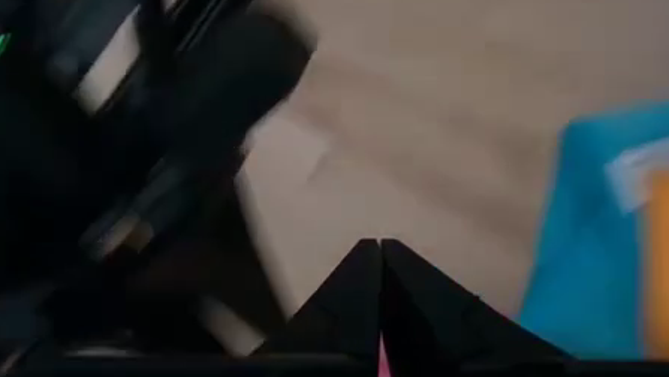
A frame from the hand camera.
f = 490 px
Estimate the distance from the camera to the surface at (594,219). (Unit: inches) 7.4 inches.
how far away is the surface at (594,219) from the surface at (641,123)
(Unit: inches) 1.6 inches.
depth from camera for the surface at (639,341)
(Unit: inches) 6.5 inches.
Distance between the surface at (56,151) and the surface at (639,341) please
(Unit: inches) 7.7 inches.
